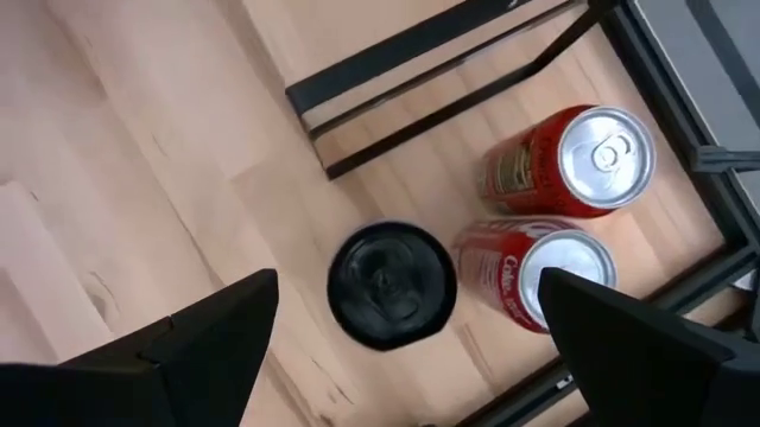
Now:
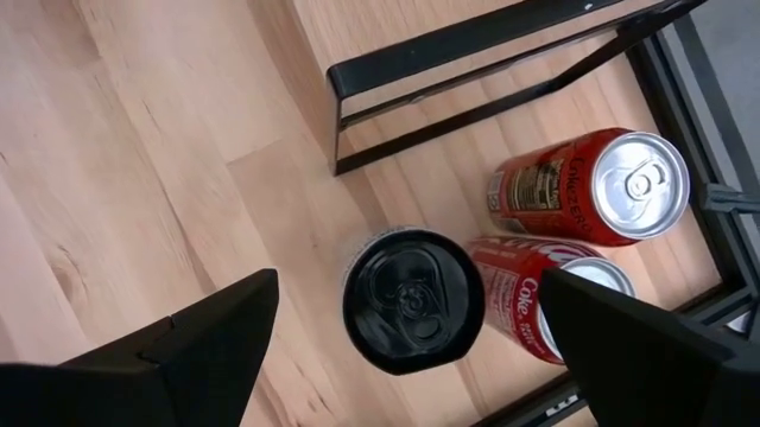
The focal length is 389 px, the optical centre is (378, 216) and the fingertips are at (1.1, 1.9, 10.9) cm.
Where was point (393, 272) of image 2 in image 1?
[369, 261]
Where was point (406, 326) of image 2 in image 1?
[388, 308]
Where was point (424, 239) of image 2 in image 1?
[395, 229]
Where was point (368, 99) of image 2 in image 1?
[330, 109]
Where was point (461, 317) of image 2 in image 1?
[438, 295]
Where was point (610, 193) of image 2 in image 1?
[579, 168]
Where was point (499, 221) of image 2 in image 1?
[489, 205]
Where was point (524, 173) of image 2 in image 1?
[504, 158]
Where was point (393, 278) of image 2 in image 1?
[370, 266]
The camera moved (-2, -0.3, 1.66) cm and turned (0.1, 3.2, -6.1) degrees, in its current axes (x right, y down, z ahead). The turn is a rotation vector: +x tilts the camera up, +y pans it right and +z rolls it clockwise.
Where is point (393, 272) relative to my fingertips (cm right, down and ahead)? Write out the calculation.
Same point in image 1: (369, 261)
Lens distortion: small
Corrected for the turn = (369, 261) rotated by (-0.1, -3.2, 6.1) degrees = (342, 259)
Disparity in x = 342 - 393 = -51 px
Pixels from centre = 342 - 378 = -36 px
Depth = (focal length * move right - pixels from centre * move ahead) / disparity = (389 * (-2) - (-36) * 1.66) / (-51) = (-778 - (-59.76)) / (-51) = -718.24 / (-51) = 14.1 cm
Right of the camera = (x - centre x) * depth / focal length = (393 - 378) * 14.1 / 389 = 0.5 cm
Down from the camera = (y - centre y) * depth / focal length = (272 - 216) * 14.1 / 389 = 2.0 cm
Offset = (right, down, depth) - fingertips = (0.5, 2.0, 14.1) - (1.1, 1.9, 10.9) = (-0.6, 0.1, 3.2) cm
Between the fingers? no
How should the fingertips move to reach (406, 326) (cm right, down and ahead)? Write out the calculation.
Same point in image 1: (388, 308)
Lens distortion: small
Corrected for the turn = (388, 308) rotated by (-0.1, -3.2, 6.1) degrees = (356, 308)
Disparity in x = 356 - 406 = -50 px
Pixels from centre = 356 - 378 = -22 px
Depth = (focal length * move right - pixels from centre * move ahead) / disparity = (389 * (-2) - (-22) * 1.66) / (-50) = (-778 - (-36.52)) / (-50) = -741.48 / (-50) = 14.8 cm
Right of the camera = (x - centre x) * depth / focal length = (406 - 378) * 14.8 / 389 = 1.1 cm
Down from the camera = (y - centre y) * depth / focal length = (326 - 216) * 14.8 / 389 = 4.2 cm
Offset = (right, down, depth) - fingertips = (1.1, 4.2, 14.8) - (1.1, 1.9, 10.9) = (0.0, 2.3, 3.9) cm
Between the fingers? no
